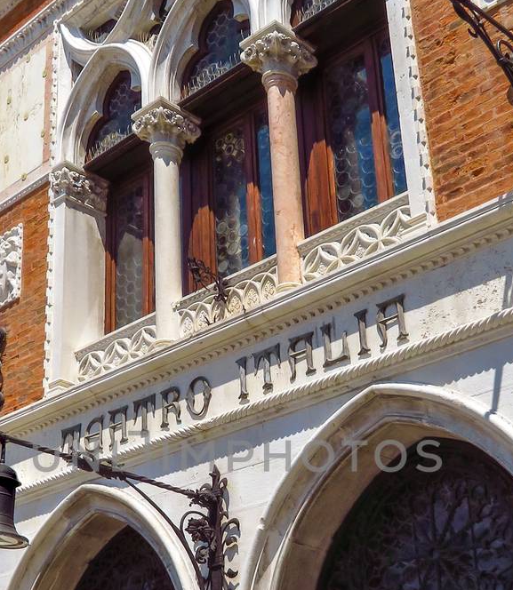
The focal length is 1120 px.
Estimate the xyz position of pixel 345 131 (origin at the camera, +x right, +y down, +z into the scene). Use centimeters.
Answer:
(71, -129, 927)

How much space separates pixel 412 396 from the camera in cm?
720

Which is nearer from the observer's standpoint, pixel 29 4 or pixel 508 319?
pixel 508 319

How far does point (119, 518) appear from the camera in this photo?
903 centimetres

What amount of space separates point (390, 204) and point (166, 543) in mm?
3000

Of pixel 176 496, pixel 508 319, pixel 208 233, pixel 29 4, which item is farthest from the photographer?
pixel 29 4

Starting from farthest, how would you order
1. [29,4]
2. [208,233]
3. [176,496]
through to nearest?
[29,4], [208,233], [176,496]

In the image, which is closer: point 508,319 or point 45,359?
point 508,319

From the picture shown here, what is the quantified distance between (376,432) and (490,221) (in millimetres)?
1549

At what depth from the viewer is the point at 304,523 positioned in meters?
7.57

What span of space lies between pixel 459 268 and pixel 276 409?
1.63m

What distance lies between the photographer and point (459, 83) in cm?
798

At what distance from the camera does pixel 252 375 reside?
8311mm

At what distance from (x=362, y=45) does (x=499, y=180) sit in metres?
2.43

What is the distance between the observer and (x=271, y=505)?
7.68 meters

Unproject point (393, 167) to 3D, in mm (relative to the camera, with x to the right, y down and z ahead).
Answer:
(1032, -944, 8694)

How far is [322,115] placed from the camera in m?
9.45

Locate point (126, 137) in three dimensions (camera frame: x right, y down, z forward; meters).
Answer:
(-1.23, -1.47, 10.87)

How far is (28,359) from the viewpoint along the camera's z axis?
1058cm

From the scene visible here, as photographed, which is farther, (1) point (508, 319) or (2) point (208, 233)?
(2) point (208, 233)

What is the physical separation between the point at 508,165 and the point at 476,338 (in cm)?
119

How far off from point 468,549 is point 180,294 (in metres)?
3.65

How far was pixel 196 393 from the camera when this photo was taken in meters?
8.67
